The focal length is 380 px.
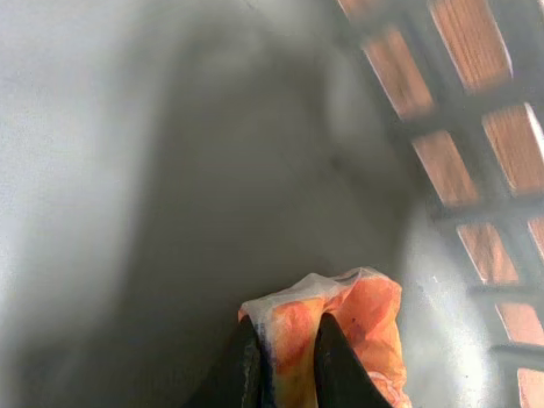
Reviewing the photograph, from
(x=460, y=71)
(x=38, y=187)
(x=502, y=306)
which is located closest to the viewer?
(x=38, y=187)

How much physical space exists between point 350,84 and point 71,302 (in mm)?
114

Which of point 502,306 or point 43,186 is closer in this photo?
point 43,186

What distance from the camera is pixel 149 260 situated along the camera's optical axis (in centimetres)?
10.1

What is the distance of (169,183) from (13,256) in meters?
0.04

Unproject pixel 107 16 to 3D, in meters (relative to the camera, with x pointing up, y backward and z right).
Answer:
(0.052, -0.104, -0.045)

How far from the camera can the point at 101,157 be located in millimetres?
99

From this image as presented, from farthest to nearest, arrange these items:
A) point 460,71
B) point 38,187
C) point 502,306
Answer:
point 502,306 > point 460,71 > point 38,187

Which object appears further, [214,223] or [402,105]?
[402,105]

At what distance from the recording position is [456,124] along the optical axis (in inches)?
4.92

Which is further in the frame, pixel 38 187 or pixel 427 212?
pixel 427 212

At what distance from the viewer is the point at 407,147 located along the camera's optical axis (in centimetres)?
14.1

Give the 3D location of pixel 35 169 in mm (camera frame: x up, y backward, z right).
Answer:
(8, -92, -57)

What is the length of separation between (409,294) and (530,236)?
44mm

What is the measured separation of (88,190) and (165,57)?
0.145ft

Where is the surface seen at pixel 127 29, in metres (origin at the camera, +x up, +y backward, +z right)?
(0.049, -0.106, -0.041)

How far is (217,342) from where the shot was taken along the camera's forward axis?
107mm

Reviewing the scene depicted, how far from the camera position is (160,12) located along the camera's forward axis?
0.365 feet

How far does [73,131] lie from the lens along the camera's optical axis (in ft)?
0.32

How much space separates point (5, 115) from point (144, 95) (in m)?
0.03

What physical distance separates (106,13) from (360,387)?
111 mm

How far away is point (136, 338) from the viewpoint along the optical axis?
0.320 ft

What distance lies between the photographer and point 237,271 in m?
0.11
